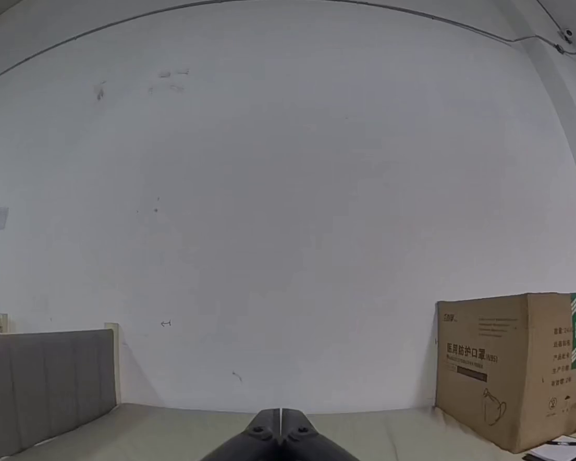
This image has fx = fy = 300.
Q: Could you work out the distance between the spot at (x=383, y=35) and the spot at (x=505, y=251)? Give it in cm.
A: 163.0 centimeters.
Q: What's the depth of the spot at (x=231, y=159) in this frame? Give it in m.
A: 1.466 meters.
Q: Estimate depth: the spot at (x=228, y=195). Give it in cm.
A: 141.0 centimeters.
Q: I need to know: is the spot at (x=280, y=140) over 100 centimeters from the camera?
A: Yes.
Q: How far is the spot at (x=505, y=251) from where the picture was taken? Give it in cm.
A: 136.0 centimeters.
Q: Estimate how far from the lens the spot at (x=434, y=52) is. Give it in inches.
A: 69.1 inches.
